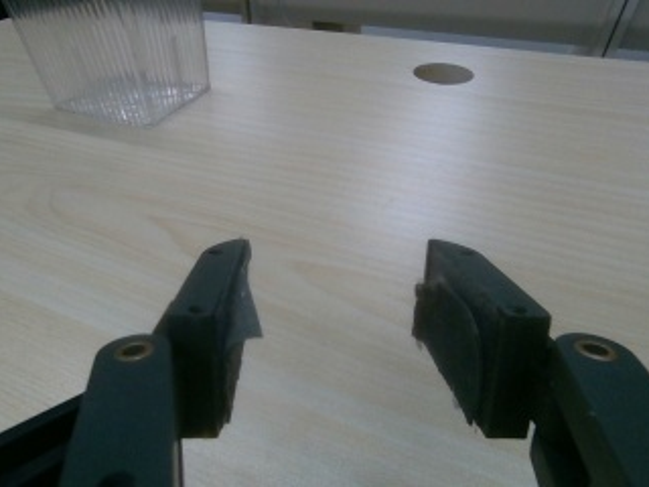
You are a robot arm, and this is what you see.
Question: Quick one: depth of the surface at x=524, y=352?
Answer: about 0.072 m

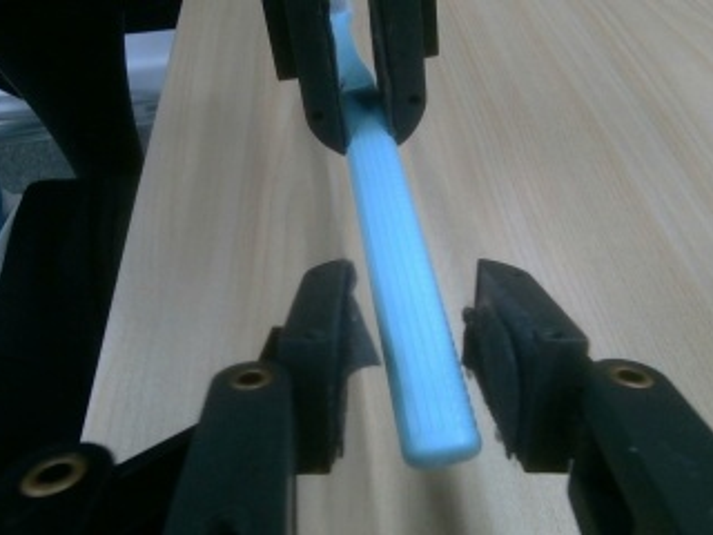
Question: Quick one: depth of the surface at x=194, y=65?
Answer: about 0.241 m

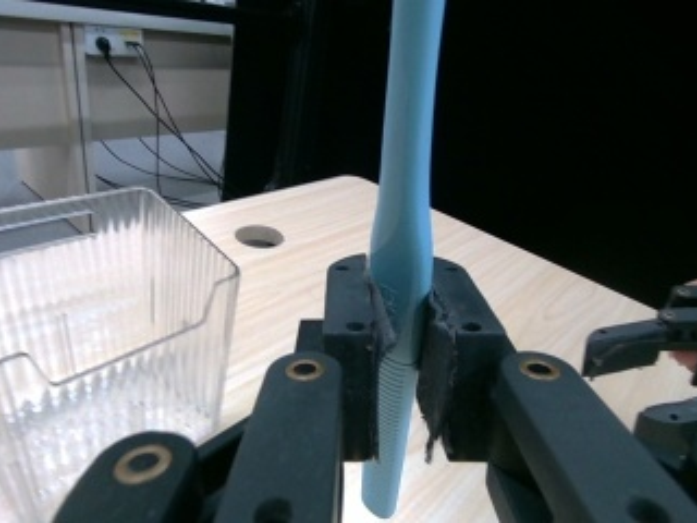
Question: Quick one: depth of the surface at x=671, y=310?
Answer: about 0.235 m

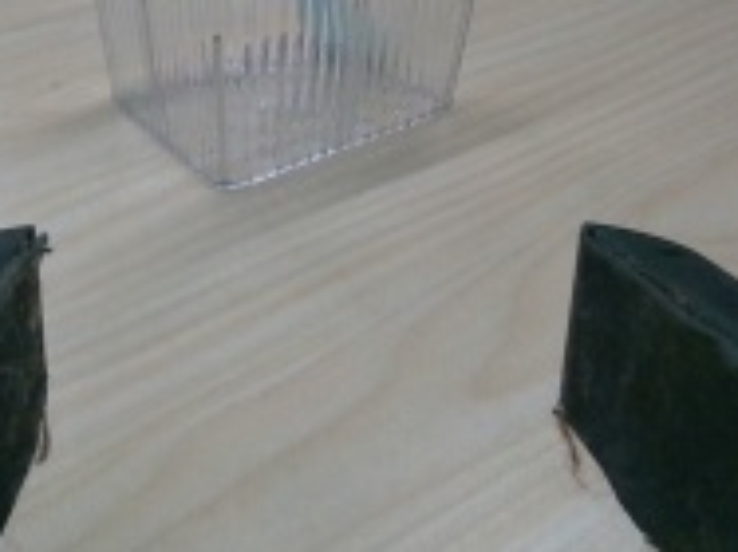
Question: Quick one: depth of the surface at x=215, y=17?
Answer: about 0.219 m

